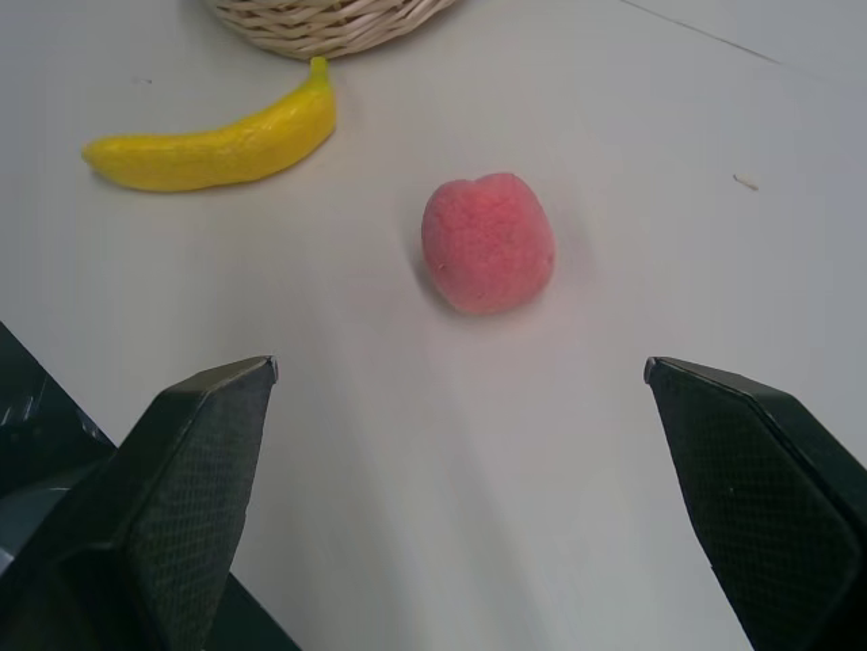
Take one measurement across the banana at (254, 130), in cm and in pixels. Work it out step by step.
Physical size ≈ 13.1 cm
Endpoints: (115, 183), (335, 100)
Size in pixels = √((335 − 115)² + (183 − 100)²) = 235 px
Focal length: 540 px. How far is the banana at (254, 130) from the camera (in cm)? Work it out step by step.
Depth = focal length × physical size / size in pixels = 540 × 13.1 / 235 = 30.1 cm
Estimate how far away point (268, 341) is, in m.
0.263
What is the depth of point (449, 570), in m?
0.209
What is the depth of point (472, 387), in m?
0.242
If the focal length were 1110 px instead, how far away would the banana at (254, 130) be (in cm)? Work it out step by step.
Depth = focal length × physical size / size in pixels = 1110 × 13.1 / 235 = 61.9 cm
